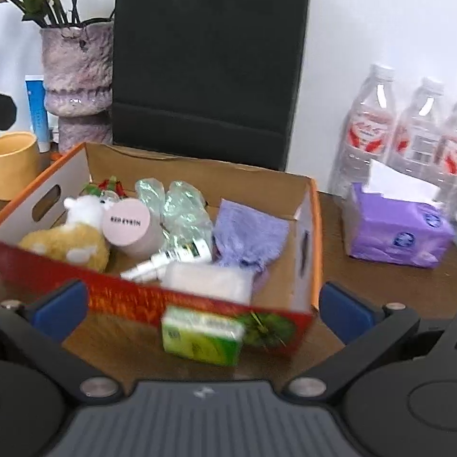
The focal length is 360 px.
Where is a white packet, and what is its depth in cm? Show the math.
Pixel: (209, 279)
Opposite edges: (165, 272), (252, 288)
Apparent size = sqrt((252 - 165)^2 + (288 - 272)^2) = 88 px
Actual size ≈ 8.2 cm
Depth = focal length * actual size / apparent size = 360 * 8.2 / 88 = 33.5 cm
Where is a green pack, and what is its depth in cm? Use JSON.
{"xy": [202, 337], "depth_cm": 27.1}
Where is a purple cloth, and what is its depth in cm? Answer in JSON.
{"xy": [247, 236], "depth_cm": 42.0}
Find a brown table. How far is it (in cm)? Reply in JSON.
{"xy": [420, 286], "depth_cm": 37.6}
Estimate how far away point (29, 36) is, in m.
0.623
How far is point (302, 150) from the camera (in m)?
0.552
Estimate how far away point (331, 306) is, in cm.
11.6
